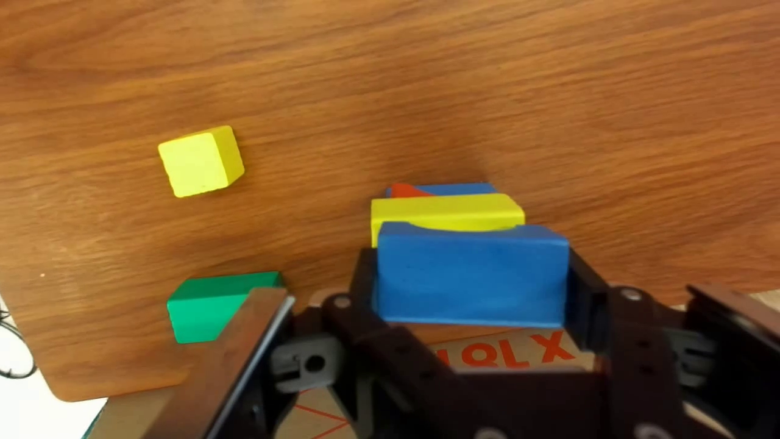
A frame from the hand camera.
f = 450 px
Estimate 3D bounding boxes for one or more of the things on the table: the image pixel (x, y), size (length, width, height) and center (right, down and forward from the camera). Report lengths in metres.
1. yellow cube: [198, 163], [0.032, 0.029, 0.035], [-0.098, -0.034, 0.243] m

